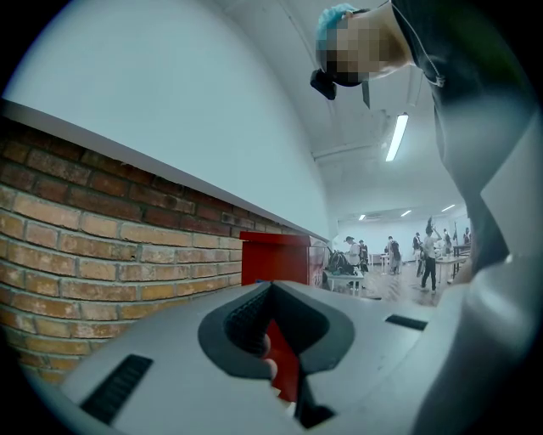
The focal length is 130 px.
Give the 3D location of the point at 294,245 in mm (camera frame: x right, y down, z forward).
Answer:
(52, 57, 268)

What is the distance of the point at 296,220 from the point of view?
40.10 inches

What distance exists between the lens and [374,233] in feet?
12.75

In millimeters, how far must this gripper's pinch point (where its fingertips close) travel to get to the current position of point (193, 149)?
391

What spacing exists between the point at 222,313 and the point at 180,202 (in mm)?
457

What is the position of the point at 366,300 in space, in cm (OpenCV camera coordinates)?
(6.1, 5.3, 6.3)

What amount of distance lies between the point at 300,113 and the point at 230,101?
5.171ft

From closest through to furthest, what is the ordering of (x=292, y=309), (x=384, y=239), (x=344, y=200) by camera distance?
(x=292, y=309) → (x=344, y=200) → (x=384, y=239)

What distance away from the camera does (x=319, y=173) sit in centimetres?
262.1

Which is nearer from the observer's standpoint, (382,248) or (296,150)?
(296,150)

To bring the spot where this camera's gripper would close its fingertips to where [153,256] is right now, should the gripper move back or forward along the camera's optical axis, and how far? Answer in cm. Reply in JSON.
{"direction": "forward", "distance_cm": 19.2}

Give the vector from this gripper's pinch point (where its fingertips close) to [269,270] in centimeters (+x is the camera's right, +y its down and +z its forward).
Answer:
(-1.1, 7.3, 18.6)

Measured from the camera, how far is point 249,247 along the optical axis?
0.34m

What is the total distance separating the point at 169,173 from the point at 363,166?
343.0 centimetres

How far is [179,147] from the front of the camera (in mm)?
271

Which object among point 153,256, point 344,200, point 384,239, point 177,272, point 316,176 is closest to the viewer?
point 153,256

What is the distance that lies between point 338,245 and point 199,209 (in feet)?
15.35

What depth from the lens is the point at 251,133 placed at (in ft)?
1.84

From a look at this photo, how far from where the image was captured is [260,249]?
0.32 meters

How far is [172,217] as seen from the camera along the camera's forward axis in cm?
37.1

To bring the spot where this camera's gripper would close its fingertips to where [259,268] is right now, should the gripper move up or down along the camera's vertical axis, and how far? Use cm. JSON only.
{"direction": "down", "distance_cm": 7.2}

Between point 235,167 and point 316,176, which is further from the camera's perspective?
point 316,176

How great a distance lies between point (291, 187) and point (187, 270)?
86.0 centimetres

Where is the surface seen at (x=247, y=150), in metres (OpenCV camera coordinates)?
(-0.102, -0.298, 0.527)

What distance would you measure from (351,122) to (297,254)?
2.32 m

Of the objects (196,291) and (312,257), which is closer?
(312,257)

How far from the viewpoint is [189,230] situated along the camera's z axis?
0.42 meters
